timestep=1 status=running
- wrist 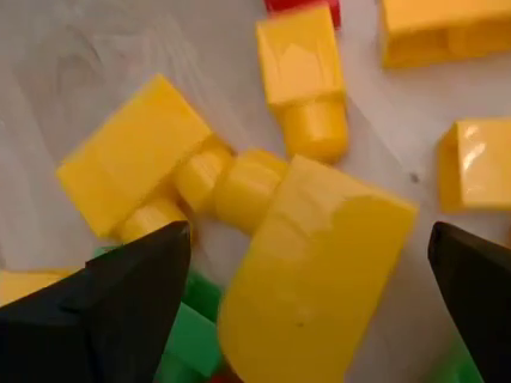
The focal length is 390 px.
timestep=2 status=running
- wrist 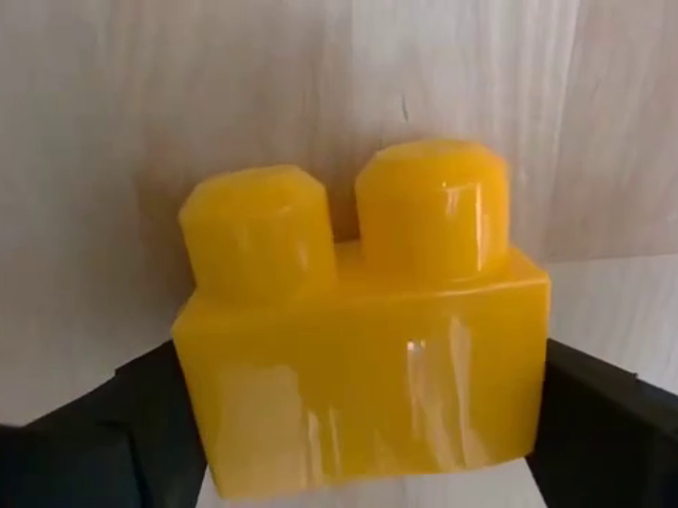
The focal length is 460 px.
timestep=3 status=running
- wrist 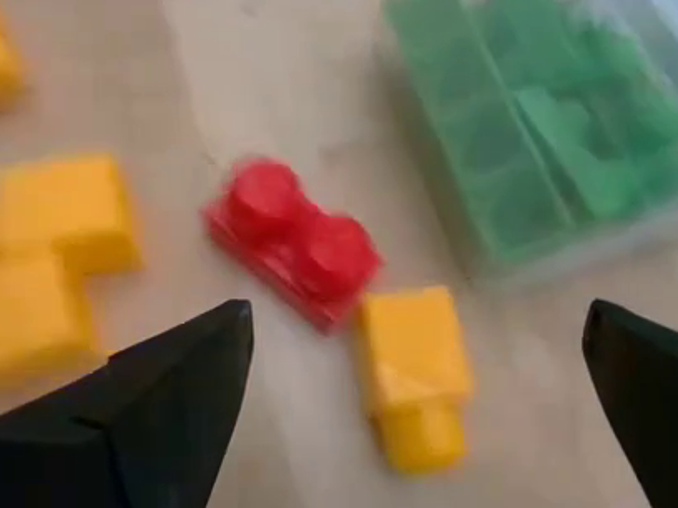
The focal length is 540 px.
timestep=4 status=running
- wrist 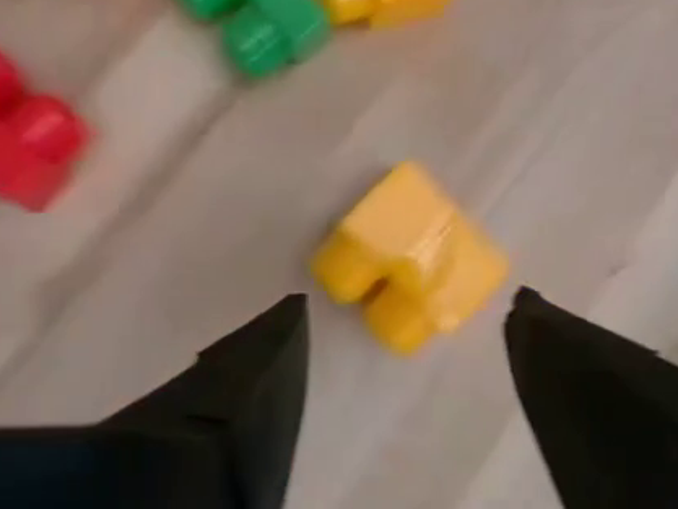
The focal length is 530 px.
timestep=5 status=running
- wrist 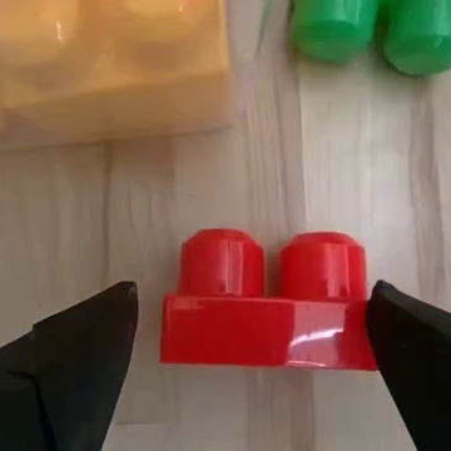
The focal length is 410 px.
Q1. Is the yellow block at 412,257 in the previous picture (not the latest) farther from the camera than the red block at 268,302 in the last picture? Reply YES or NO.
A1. YES.

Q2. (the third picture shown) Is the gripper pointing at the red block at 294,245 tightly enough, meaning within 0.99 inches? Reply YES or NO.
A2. NO.

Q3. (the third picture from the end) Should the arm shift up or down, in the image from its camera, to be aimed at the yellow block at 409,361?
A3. Down.

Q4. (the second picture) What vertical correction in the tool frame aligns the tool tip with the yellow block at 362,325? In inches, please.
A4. Up: 0.8 inches.

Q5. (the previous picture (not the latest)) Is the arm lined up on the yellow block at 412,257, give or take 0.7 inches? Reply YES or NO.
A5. NO.

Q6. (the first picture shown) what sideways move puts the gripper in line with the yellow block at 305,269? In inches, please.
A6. Left: 0.1 inches.

